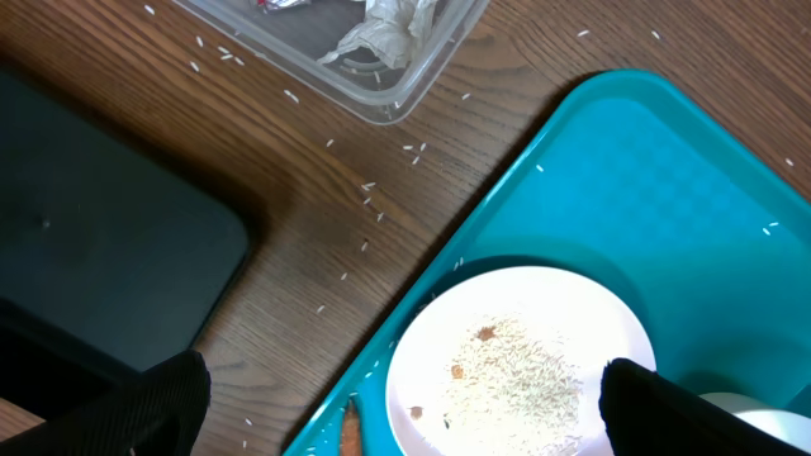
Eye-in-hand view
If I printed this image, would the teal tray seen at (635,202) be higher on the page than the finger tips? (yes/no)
Yes.
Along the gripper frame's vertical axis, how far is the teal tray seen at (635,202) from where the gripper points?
Down by 3.3cm.
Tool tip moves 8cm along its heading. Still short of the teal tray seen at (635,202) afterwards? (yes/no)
Yes.
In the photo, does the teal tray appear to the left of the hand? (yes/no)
No.
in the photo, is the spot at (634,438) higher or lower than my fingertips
Lower.
